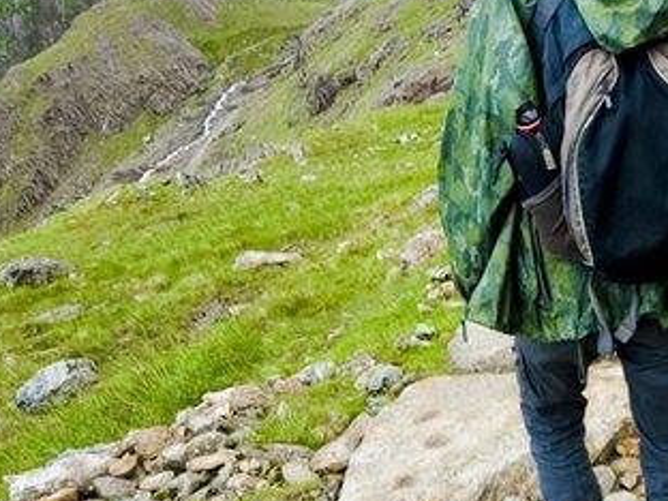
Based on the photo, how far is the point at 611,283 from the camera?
433 cm

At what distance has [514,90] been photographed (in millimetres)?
4260

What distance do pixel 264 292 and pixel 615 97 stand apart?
45.8 feet

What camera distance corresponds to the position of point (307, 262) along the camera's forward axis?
62.2 ft

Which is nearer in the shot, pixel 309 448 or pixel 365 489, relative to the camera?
pixel 365 489

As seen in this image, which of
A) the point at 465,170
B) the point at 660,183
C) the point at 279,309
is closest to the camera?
the point at 660,183

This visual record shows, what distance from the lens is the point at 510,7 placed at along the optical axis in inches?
171

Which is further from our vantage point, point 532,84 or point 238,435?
point 238,435

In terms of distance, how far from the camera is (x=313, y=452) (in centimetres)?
852

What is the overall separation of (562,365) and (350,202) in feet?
63.6

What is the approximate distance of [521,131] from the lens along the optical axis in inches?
167

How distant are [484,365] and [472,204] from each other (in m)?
4.54

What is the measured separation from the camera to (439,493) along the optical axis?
22.4 ft

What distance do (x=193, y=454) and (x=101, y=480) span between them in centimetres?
82

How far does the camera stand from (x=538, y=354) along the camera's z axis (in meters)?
4.77

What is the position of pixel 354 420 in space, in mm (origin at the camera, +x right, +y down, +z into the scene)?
(267, 1626, 8856)

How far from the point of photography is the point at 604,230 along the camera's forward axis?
13.2 feet

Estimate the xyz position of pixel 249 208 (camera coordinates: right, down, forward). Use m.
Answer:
(-2.38, -1.37, 27.65)

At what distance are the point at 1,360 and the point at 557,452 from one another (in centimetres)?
1579

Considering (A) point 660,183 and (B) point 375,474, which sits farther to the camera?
(B) point 375,474

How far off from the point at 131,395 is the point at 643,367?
339 inches

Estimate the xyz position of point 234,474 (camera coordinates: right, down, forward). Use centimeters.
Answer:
(-81, 196, 839)

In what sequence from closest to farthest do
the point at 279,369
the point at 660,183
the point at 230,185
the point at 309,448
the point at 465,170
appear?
the point at 660,183 → the point at 465,170 → the point at 309,448 → the point at 279,369 → the point at 230,185
